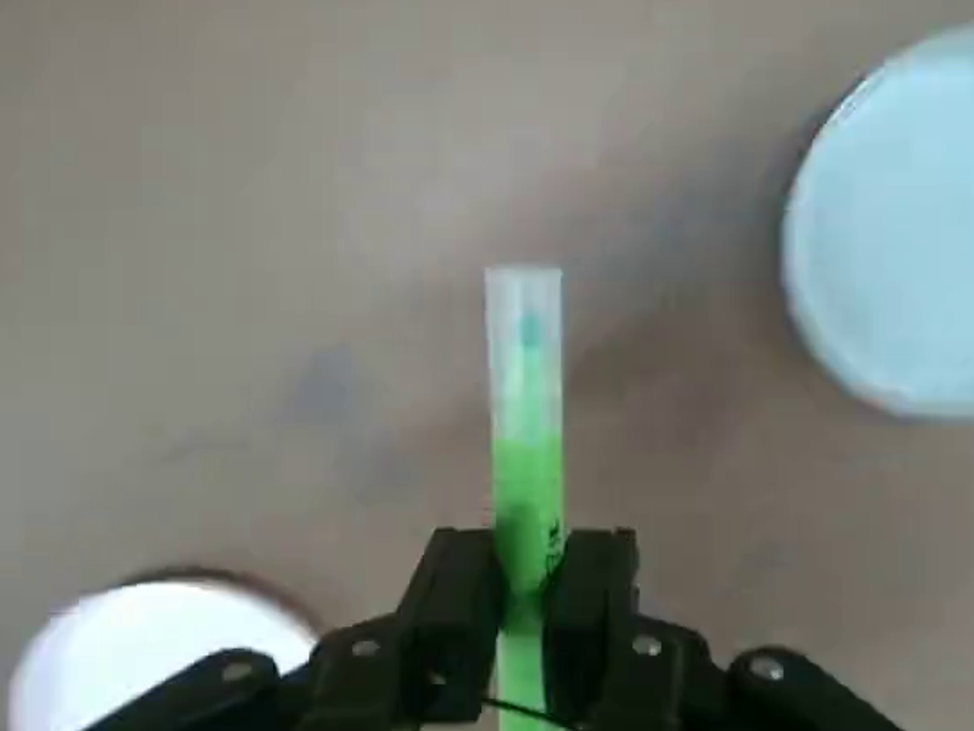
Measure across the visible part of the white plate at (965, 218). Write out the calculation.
Actual span ≈ 18.7 cm
Edge pixels: (963, 29), (963, 415)
Span in the image = 415 - 29 = 386 px
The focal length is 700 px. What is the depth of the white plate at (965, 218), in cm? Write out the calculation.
Depth = focal length * actual span / span in the image = 700 * 18.7 / 386 = 33.9 cm
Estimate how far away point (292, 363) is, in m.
0.359
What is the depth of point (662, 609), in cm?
38.9
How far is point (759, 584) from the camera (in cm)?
38.7
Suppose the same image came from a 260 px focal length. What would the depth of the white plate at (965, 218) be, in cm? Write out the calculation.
Depth = focal length * actual span / span in the image = 260 * 18.7 / 386 = 12.6 cm
